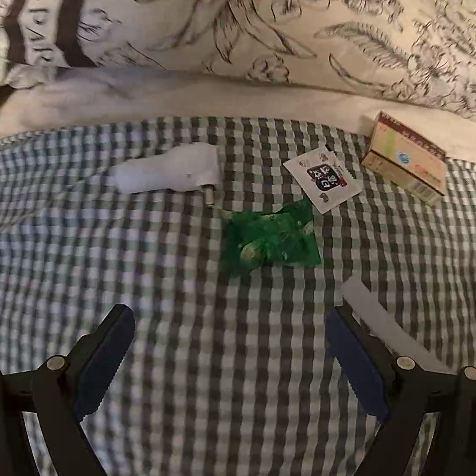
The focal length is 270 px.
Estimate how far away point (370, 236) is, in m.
0.232
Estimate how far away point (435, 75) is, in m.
0.253
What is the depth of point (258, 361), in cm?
19.6
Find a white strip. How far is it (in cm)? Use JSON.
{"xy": [365, 305], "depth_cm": 20.9}
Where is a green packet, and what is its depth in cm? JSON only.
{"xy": [281, 237], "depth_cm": 22.2}
